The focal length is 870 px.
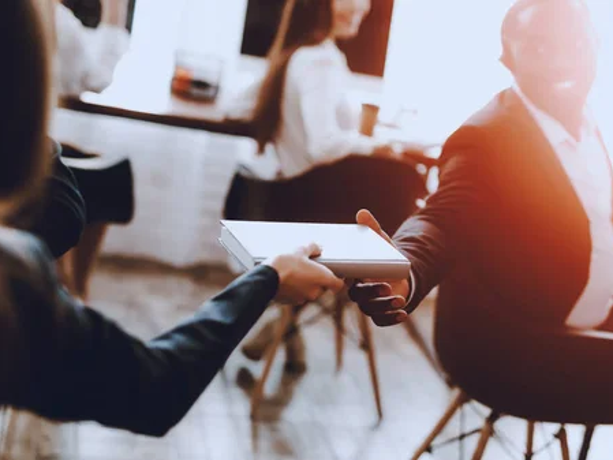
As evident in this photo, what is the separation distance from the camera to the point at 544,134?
1.77 metres

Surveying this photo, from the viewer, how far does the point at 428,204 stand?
1666 millimetres

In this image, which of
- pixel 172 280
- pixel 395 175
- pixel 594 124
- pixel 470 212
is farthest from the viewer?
pixel 172 280

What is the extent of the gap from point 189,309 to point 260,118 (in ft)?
2.68

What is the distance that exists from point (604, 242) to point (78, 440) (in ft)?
4.61

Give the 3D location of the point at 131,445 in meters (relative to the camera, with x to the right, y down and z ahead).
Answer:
(-0.46, 0.57, 2.30)

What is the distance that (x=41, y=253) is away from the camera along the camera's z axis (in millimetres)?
827

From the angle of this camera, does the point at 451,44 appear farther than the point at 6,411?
Yes

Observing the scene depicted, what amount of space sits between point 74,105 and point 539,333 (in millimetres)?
1653

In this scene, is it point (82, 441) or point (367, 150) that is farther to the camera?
point (367, 150)

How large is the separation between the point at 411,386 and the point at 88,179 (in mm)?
1256

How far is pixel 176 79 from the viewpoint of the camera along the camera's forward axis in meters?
3.07

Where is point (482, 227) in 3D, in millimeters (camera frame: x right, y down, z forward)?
(342, -5, 1673)

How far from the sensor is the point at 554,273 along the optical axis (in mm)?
1770

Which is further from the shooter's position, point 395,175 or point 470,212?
point 395,175

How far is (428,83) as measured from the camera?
3744 mm

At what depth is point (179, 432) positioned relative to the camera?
2393mm

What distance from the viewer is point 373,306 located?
1406 mm

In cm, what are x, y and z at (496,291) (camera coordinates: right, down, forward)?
(37, 12, 169)

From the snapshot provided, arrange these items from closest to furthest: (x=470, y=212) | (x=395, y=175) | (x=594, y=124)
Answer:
(x=470, y=212), (x=594, y=124), (x=395, y=175)

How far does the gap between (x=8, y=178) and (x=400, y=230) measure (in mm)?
981

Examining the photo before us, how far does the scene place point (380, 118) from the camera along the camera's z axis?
355 cm

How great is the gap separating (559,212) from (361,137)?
1208mm
